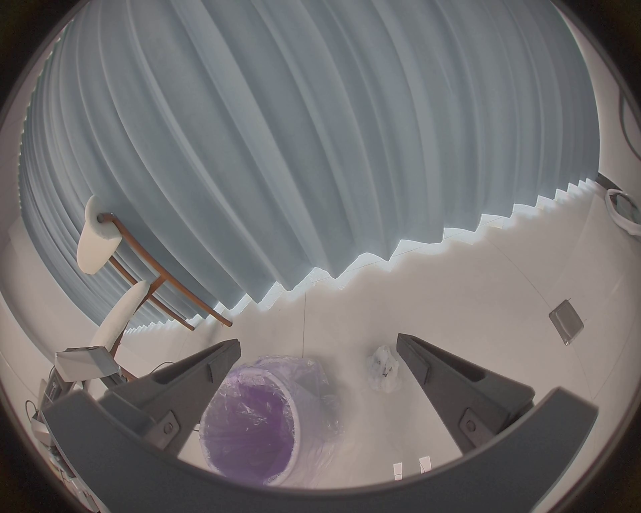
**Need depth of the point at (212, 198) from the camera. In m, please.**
Close to 0.543 m.

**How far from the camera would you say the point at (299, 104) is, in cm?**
36.8 cm.

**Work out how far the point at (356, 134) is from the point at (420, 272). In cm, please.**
About 48.2 cm apart.

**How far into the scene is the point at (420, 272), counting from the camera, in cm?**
I'd estimate 55.4 cm.

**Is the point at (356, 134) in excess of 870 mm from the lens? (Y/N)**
N

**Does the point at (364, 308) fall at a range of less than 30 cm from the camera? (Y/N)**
N

